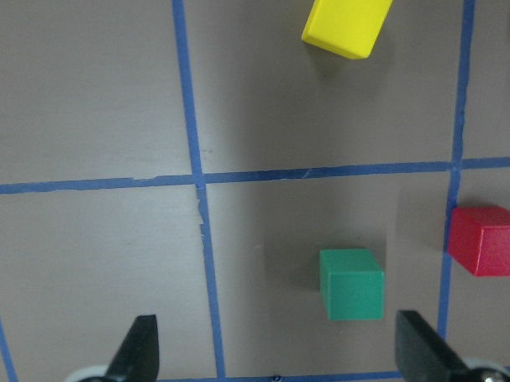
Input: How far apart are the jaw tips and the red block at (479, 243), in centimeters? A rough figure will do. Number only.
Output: 26
